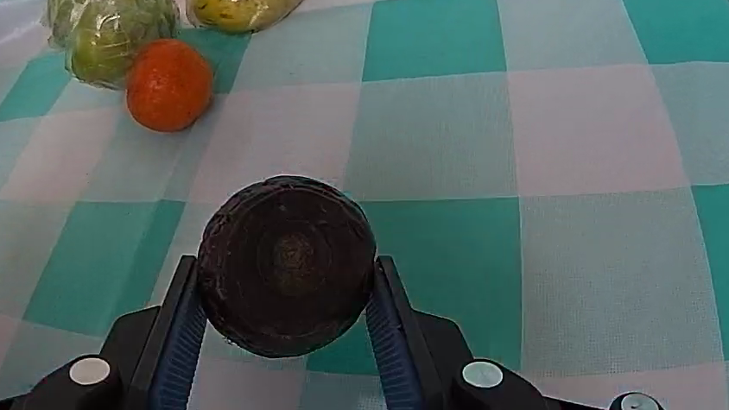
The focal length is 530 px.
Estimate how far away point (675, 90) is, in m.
0.152
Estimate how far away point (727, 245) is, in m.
0.111
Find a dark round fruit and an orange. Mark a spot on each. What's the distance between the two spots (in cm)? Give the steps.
Dark round fruit: pixel (284, 264), depth ≈ 10.7 cm
Orange: pixel (169, 78), depth ≈ 20.0 cm
Difference across the image ≈ 6.7 cm
Depth difference = 20.0 − 10.7 = 9.3 cm
Straight-line distance = √(difference across the image² + depth difference²) = √(6.7² + 9.3²) = 11.5 cm
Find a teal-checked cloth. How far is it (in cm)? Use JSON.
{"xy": [625, 50], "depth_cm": 17.1}
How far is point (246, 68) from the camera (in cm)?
23.5
